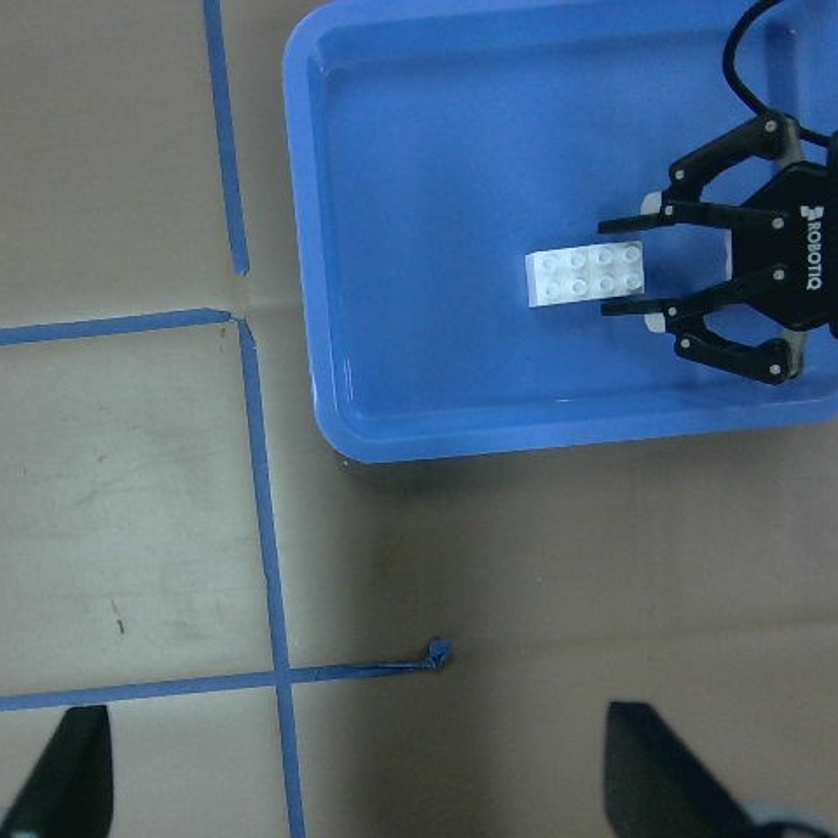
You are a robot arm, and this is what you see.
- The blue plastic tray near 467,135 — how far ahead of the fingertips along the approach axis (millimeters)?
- 360 mm.
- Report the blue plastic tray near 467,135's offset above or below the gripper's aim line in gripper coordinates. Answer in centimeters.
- Up 19.4 cm.
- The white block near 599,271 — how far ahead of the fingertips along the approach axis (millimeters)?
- 342 mm.
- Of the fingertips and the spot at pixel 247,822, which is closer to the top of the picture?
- The fingertips.
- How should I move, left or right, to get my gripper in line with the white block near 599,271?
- Right.
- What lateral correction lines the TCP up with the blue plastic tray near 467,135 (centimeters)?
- Right 8.7 cm.
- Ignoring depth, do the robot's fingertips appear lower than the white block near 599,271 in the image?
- Yes.
